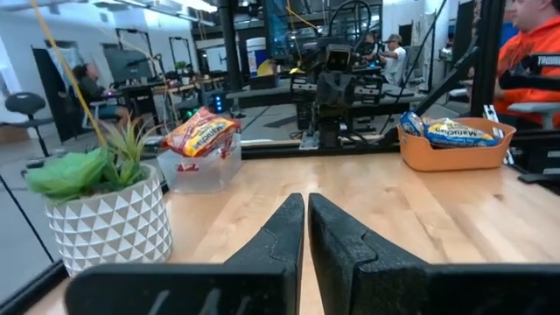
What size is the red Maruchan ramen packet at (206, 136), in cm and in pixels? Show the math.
Physical span ≈ 11.7 cm
Endpoints: (180, 125), (228, 146)
Apparent span = √((228 - 180)² + (146 - 125)²) = 52 px
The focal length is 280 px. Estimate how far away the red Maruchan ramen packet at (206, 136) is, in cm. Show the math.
Depth = focal length · physical span / apparent span = 280 · 11.7 / 52 = 63.0 cm
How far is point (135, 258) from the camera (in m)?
0.346
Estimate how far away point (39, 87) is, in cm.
477.6
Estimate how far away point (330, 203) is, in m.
0.096
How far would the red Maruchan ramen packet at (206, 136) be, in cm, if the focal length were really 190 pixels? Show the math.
Depth = focal length · physical span / apparent span = 190 · 11.7 / 52 = 42.8 cm
